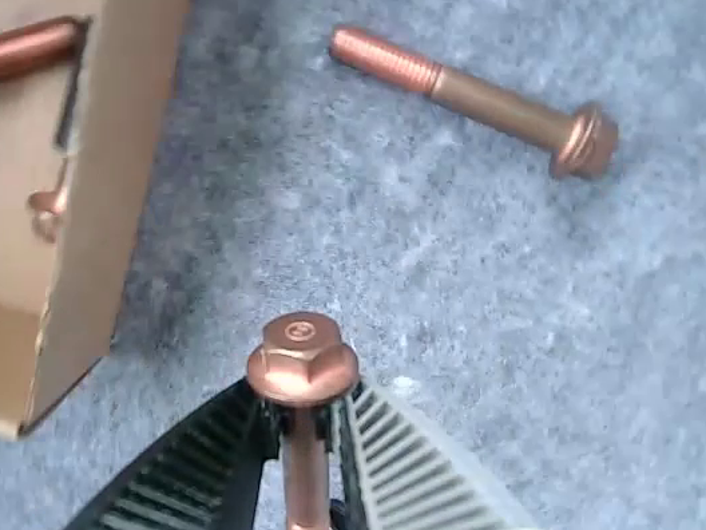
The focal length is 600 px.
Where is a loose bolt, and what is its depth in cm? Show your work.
Position in the image: (471, 98)
Edge pixels: (358, 70), (614, 151)
Size in the image = sqrt((614 - 358)^2 + (151 - 70)^2) = 269 px
Physical size ≈ 6.7 cm
Depth = focal length * physical size / size in the image = 600 * 6.7 / 269 = 14.9 cm
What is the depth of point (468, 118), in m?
0.161
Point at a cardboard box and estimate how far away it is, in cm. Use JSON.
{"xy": [123, 171], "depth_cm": 15.1}
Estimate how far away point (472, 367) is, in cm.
18.7
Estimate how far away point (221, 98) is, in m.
0.164
